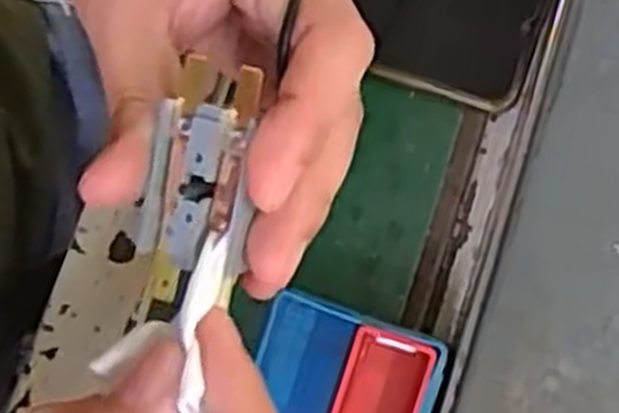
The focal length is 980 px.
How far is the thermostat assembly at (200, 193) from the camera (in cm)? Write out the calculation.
Edge pixels: (208, 58), (167, 303)
Actual size ≈ 5.9 cm
Size in the image = √((208 − 167)² + (303 − 58)²) = 248 px
Depth = focal length × actual size / size in the image = 980 × 5.9 / 248 = 23.3 cm
